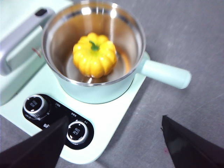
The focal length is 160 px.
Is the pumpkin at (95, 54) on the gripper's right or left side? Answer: left
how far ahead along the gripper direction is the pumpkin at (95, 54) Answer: 16.6 cm
